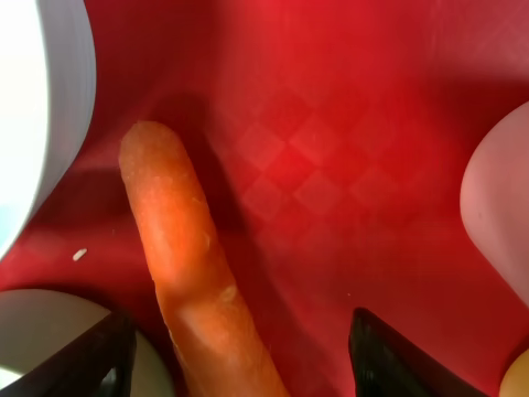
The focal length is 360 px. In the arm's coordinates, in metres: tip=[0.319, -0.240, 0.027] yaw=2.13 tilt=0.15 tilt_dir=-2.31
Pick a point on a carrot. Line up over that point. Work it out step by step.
Carrot: at (220, 352)
Where the gripper would land: (244, 287)
Gap right in the image ~ -0.007 m
Gap up in the image ~ -0.017 m
Image right, in the arm's axes = (cos(yaw), sin(yaw)) = (cos(2.13), sin(2.13)) = (-0.531, 0.848)
Image up, in the arm's axes = (-sin(yaw), cos(yaw)) = (-0.848, -0.531)
Move = gap right * image right + gap up * image up = -0.007 * (-0.531, 0.848) + (-0.017) * (-0.848, -0.531) = (0.018, 0.003) m
Goal = tip + move = (0.319, -0.240) + (0.018, 0.003) = (0.337, -0.237) m
Distance to move = sqrt(0.018**2 + 0.003**2) = 0.018 m
Already lined up (within 0.02 m)? 0.018 < 0.02, so yes
